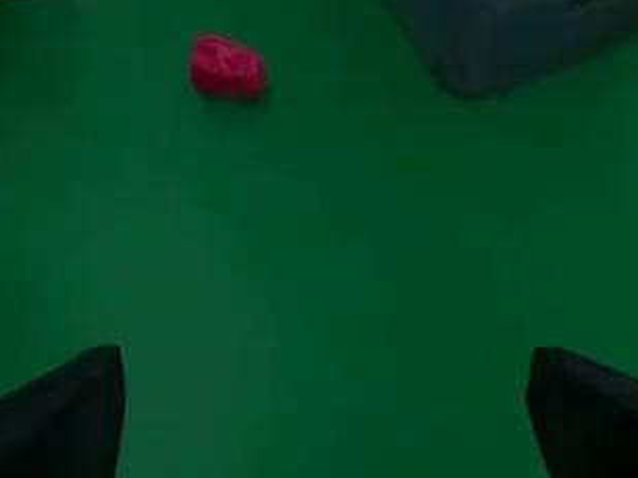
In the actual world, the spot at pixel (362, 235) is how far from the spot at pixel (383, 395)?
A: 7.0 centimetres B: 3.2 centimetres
A: 7.0 centimetres
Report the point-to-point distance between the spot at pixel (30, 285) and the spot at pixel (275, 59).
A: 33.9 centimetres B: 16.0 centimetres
B: 16.0 centimetres
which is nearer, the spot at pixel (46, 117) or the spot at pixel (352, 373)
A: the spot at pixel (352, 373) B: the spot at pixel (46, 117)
A: the spot at pixel (352, 373)
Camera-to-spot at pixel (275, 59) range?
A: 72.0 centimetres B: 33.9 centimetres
B: 33.9 centimetres
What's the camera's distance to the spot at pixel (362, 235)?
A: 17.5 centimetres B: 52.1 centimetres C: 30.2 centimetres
C: 30.2 centimetres
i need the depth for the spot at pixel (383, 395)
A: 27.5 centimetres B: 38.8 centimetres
A: 27.5 centimetres
